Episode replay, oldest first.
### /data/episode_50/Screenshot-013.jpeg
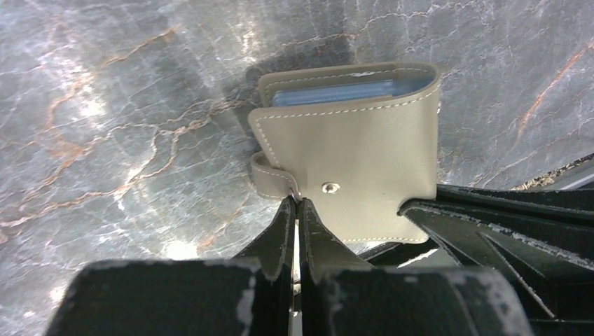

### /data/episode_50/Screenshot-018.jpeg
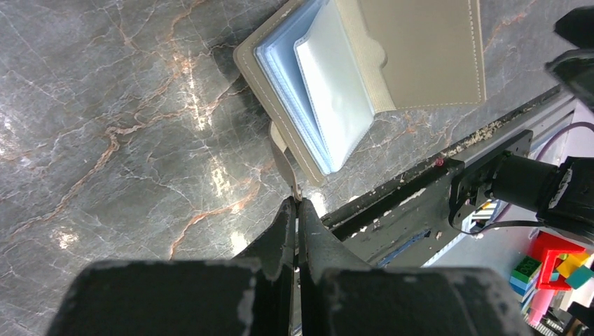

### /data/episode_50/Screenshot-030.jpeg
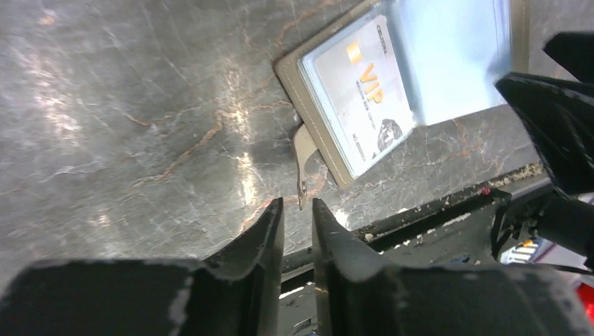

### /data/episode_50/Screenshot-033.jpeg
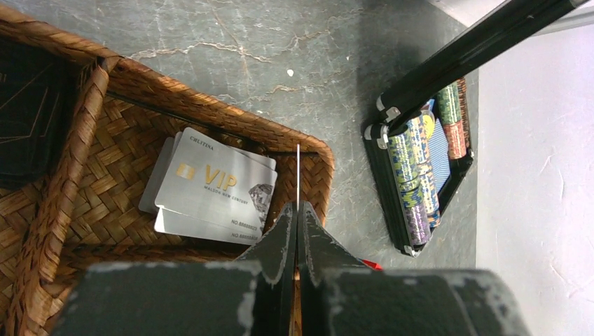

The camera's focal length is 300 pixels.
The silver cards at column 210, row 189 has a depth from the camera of 20.8 cm.
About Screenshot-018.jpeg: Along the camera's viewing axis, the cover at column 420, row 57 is 18.2 cm out.
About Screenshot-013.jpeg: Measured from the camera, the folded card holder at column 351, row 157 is 13.6 cm away.
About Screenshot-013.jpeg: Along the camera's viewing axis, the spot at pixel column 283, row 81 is 13.9 cm out.
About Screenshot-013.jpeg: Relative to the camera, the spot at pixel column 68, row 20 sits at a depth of 10.8 cm.
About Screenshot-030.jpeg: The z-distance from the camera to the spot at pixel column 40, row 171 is 13.8 cm.
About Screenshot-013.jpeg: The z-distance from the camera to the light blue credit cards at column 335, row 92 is 13.0 cm.
